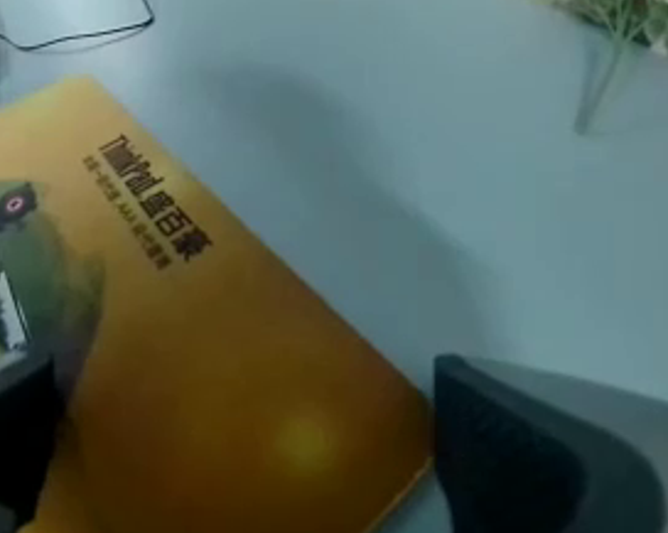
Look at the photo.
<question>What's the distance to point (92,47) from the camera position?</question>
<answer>0.218 meters</answer>
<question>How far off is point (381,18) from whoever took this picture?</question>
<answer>0.261 meters</answer>
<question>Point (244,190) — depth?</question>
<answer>0.154 meters</answer>
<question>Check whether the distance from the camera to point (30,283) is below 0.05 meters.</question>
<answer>no</answer>
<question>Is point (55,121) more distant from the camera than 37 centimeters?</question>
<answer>no</answer>
